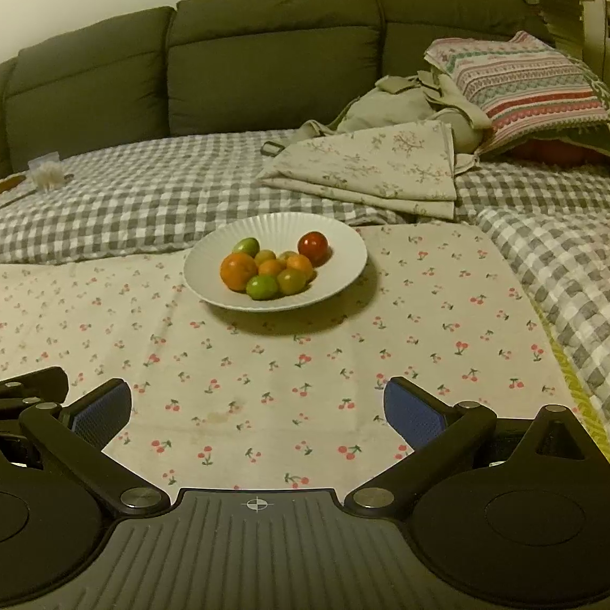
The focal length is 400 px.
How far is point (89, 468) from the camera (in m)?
0.063
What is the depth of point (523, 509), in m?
0.046
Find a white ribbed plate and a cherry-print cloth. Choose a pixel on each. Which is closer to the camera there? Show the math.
White ribbed plate: pixel (338, 248), depth: about 47.2 cm
Cherry-print cloth: pixel (311, 371), depth: about 35.5 cm
Comparison: 35.5 < 47.2
Answer: cherry-print cloth
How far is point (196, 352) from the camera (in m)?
0.397
